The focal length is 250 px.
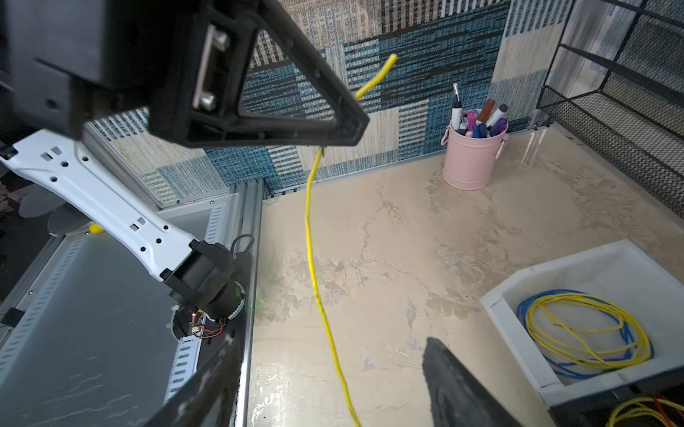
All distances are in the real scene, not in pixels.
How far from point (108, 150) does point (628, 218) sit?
3.313 ft

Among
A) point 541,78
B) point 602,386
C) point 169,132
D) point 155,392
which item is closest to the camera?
point 169,132

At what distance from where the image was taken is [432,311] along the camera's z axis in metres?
0.390

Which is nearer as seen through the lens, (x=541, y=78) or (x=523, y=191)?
(x=523, y=191)

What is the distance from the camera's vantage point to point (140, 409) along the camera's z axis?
0.362 m

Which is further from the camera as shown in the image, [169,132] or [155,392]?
[155,392]

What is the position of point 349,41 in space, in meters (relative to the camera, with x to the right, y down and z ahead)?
(0.014, -0.307, 0.483)

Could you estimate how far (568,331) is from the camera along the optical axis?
0.341m

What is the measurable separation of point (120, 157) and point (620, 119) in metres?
1.022

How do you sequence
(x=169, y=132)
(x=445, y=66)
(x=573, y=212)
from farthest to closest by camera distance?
(x=445, y=66), (x=573, y=212), (x=169, y=132)

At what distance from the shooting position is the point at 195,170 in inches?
24.22

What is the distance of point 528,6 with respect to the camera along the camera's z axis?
49.5 cm

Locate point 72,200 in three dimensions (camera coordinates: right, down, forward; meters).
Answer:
(-0.304, -0.013, 0.272)

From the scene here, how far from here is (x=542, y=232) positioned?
44.5 cm

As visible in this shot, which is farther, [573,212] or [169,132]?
[573,212]

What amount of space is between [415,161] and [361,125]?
0.518 metres

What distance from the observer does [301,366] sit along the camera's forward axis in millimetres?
369

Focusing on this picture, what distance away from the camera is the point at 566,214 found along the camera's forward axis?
1.504 ft

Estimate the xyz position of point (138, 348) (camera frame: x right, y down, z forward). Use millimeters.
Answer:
(-351, 218, 422)

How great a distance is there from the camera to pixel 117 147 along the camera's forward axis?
54.5 centimetres

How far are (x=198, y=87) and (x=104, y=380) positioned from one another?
0.543 meters

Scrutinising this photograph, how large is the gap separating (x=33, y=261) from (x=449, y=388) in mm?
955

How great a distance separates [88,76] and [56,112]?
1.3cm
